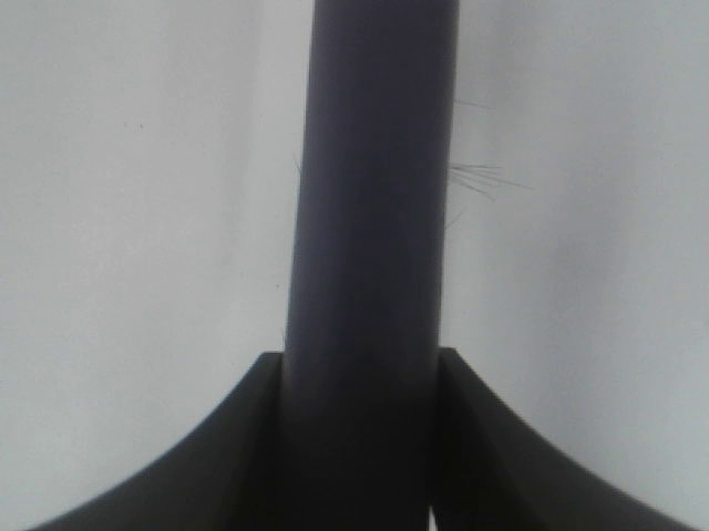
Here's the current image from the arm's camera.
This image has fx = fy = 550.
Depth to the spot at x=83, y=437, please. I'd say 0.253 meters.
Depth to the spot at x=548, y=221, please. I'd say 0.272 meters.
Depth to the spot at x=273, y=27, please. I'd say 0.240 meters.
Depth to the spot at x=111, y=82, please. I'd say 0.234 meters.
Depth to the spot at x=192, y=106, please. I'd say 0.240 meters.
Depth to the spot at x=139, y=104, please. I'd say 0.236 meters.
